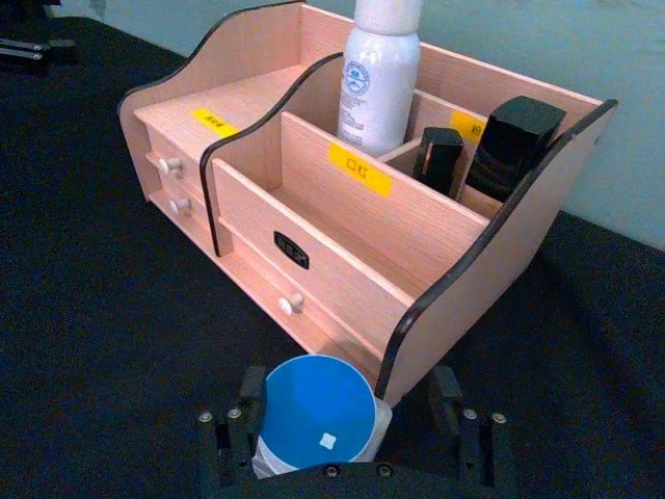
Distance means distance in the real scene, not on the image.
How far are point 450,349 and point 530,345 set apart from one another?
5.6 centimetres

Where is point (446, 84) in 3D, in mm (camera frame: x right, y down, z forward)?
(86, -122, 301)

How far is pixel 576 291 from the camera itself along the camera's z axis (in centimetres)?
30.9

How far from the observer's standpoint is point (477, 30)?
359 mm

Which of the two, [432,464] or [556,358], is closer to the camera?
[432,464]

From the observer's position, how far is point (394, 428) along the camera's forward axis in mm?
232

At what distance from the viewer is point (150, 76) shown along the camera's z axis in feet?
1.897

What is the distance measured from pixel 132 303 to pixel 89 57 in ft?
1.710

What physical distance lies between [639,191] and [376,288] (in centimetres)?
29.8

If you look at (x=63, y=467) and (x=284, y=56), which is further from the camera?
(x=284, y=56)

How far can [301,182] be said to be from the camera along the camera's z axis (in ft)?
0.969

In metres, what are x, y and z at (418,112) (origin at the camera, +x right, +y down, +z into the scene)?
(0.058, -0.090, 0.268)

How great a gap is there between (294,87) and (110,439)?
0.785 ft

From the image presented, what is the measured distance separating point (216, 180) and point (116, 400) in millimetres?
145

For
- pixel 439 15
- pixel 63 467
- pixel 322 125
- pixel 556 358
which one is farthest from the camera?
pixel 439 15

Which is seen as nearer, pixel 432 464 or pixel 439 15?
pixel 432 464

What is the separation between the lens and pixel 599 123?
226 mm

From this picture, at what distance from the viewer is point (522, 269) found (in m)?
0.310

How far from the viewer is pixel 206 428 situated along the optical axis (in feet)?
0.425

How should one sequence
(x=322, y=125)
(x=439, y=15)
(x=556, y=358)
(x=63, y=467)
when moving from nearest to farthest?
(x=63, y=467) → (x=556, y=358) → (x=322, y=125) → (x=439, y=15)

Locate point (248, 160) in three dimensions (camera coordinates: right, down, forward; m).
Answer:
(-0.055, -0.061, 0.279)

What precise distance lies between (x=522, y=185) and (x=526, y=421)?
0.453ft

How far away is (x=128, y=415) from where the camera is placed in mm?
229
